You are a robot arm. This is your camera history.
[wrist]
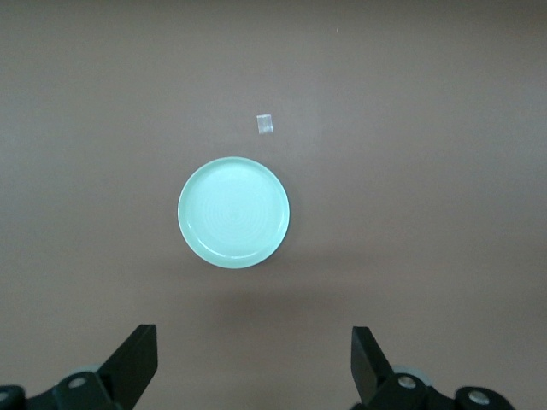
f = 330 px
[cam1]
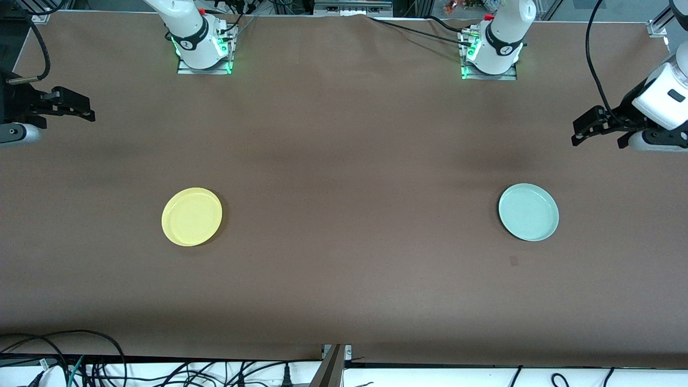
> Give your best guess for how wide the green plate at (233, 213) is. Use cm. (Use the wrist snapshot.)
Roughly 18.7 cm.
